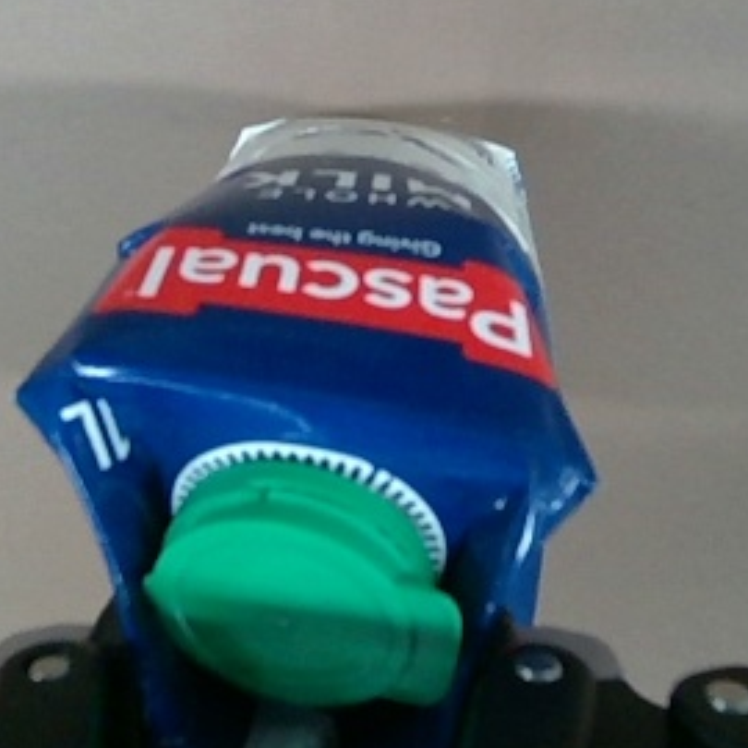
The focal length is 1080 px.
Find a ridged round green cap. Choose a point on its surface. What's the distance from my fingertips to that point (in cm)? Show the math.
Where the fingertips would meet: pixel (315, 622), depth ≈ 16.4 cm
Ridged round green cap: pixel (303, 572), depth ≈ 11.3 cm
Forward = object depth - fingertip depth = 11.3 - 16.4 = -5.1 cm
Right of the fingertips ≈ 0.2 cm
Down from the fingertips ≈ -2.5 cm
Straight-line distance = √(forward² + right² + down²) = √((-5.1)² + 0.2² + (-2.5)²) = 5.7 cm
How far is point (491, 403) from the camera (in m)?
0.120
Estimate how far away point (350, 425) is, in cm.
11.5
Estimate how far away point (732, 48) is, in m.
0.333
